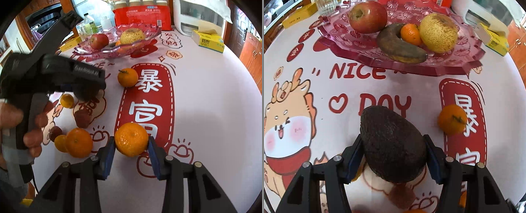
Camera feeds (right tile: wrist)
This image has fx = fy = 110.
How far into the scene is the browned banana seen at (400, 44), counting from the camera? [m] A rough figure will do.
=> 0.13 metres
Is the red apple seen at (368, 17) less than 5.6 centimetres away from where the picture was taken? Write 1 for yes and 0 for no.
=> 0
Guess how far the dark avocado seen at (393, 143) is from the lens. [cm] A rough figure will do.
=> 8 centimetres
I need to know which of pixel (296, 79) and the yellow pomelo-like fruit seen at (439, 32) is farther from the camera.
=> pixel (296, 79)
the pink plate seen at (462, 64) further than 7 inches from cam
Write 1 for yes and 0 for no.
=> 0
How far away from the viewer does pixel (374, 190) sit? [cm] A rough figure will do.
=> 11 centimetres
